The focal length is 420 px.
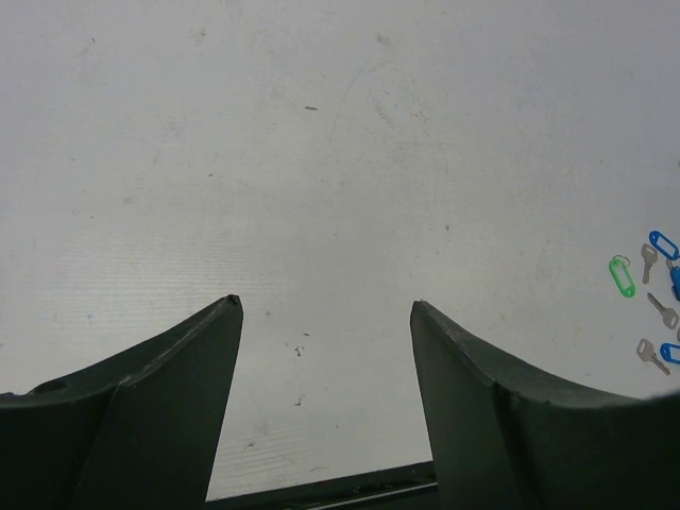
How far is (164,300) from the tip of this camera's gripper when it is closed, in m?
0.24

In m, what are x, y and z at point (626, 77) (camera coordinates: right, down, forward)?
(0.403, -0.255, 0.576)

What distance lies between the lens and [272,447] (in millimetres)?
342

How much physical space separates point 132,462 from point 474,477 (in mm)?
63

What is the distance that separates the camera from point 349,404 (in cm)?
36.8

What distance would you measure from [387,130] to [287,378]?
0.886ft

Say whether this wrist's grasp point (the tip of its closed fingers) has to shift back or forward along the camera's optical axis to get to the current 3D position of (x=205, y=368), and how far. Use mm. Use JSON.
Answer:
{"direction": "back", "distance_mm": 37}

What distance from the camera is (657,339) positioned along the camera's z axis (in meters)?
0.49

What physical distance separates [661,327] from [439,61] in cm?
41.4

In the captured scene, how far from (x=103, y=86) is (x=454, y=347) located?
0.39 meters

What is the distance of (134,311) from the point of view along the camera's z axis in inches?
13.13

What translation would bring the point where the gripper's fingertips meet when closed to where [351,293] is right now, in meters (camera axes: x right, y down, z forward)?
(0.017, 0.015, 0.241)

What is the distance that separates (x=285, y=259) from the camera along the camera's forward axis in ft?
1.24

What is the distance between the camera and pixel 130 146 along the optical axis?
35.9 cm

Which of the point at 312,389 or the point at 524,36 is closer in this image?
the point at 312,389

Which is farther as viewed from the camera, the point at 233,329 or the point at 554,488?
the point at 233,329

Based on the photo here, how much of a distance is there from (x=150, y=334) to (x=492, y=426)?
0.32 m

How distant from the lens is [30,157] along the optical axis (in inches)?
13.16

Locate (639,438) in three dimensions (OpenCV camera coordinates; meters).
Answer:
(0.029, 0.017, 0.040)

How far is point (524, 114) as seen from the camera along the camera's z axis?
0.50 meters

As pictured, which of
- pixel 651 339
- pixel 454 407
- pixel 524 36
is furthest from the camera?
pixel 524 36

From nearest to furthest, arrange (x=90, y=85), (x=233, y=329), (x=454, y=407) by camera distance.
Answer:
(x=454, y=407)
(x=233, y=329)
(x=90, y=85)

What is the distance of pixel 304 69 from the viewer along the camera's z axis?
1.399 ft

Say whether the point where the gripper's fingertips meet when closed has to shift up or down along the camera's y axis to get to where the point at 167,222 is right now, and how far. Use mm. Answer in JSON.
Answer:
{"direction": "up", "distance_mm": 49}

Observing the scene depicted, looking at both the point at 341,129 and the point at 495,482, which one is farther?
the point at 341,129

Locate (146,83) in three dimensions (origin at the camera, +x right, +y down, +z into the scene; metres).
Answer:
(-0.174, -0.160, 0.375)

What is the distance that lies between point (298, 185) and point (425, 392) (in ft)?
1.00
